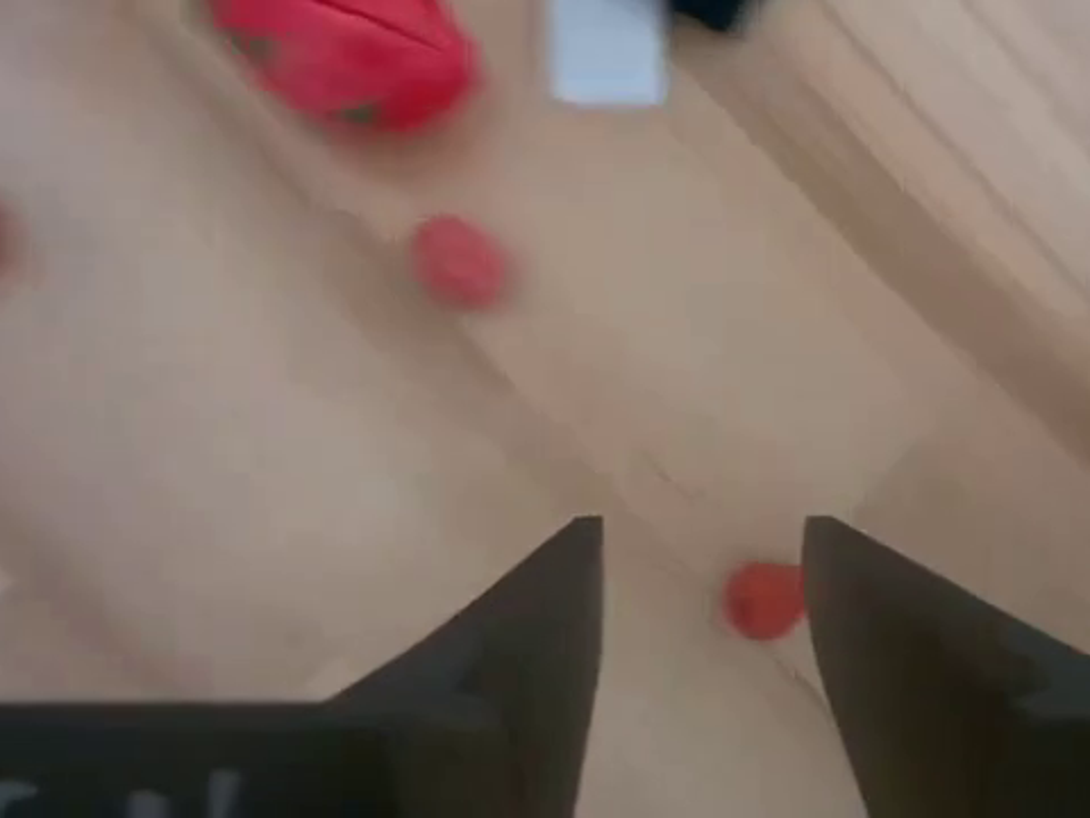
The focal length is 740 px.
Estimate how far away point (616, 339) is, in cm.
23.3
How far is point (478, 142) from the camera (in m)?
0.23
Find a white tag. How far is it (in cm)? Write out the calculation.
Location: (607, 64)
Opposite edges: (550, 53), (664, 53)
Span in the image = 664 - 550 = 114 px
Actual span ≈ 3.6 cm
Distance = focal length * actual span / span in the image = 740 * 3.6 / 114 = 23.4 cm
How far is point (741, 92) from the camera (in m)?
0.24
